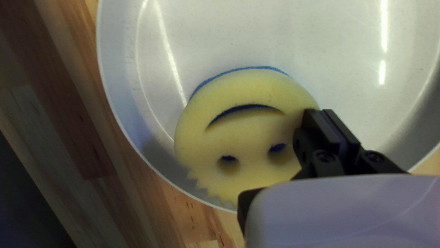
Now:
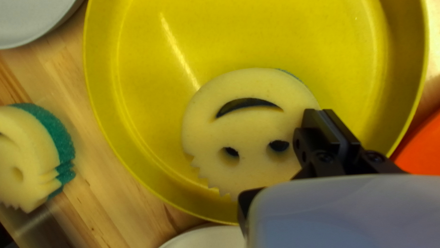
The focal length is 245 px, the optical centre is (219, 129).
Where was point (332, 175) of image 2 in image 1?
on the gripper
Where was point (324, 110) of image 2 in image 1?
on the gripper
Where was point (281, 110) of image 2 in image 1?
moved
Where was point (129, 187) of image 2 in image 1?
out of view
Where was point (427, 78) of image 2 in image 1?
out of view
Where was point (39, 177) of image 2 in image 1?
out of view
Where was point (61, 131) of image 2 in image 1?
out of view
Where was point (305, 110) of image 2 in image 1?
on the gripper
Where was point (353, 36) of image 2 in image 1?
out of view
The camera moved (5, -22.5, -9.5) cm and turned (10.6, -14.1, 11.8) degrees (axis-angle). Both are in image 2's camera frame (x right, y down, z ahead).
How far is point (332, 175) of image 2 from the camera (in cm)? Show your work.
Same point in image 1: it moves with the camera, so can't triangulate
Depth by eye ≈ 10.1 cm
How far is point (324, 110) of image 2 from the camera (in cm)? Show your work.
Same point in image 1: it moves with the camera, so can't triangulate
Depth by eye ≈ 14.7 cm
